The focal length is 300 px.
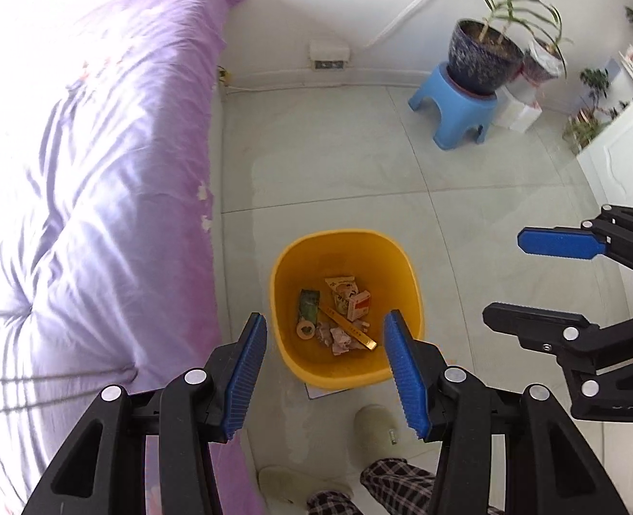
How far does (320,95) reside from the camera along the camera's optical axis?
100.6 cm

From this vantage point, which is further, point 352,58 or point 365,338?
point 352,58

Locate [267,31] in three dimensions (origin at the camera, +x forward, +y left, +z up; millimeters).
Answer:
(757, 169, 738)

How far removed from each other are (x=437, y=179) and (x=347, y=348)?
66.3cm

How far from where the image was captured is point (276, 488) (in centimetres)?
59.3

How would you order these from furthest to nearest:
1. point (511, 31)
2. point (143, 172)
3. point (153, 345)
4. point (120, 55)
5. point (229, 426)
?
point (511, 31) > point (120, 55) > point (143, 172) > point (153, 345) > point (229, 426)

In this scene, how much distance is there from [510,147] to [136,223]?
1323 mm

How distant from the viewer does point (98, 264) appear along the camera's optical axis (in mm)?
279

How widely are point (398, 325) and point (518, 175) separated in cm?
120.7

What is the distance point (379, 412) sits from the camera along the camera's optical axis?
26.07 inches

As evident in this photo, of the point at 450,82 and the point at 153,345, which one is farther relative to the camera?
the point at 450,82

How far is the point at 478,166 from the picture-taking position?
949mm

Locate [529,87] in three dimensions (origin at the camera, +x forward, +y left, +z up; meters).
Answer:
(0.822, -0.867, 0.684)

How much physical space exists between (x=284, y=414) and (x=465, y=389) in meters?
0.72

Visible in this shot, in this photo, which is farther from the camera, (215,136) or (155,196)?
(215,136)

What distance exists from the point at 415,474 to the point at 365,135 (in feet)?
3.26

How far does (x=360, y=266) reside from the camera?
54.4 cm

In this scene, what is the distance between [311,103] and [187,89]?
67.6 cm

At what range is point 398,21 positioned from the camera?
2.495 feet

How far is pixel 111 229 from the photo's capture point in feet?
0.94

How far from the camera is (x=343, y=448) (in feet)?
2.15

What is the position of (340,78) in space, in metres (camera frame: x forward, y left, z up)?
(1.002, -0.091, 0.694)

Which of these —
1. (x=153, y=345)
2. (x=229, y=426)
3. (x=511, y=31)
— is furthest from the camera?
(x=511, y=31)
